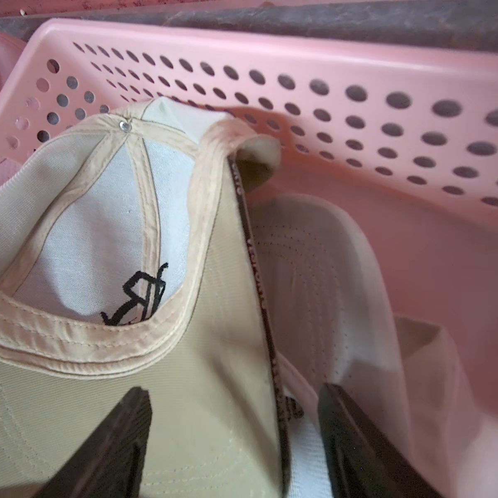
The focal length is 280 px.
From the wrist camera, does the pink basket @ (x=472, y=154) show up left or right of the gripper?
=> right
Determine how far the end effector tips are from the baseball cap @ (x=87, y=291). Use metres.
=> 0.130
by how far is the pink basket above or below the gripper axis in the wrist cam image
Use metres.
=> 0.069 up
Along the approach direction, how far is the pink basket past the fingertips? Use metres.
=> 0.043
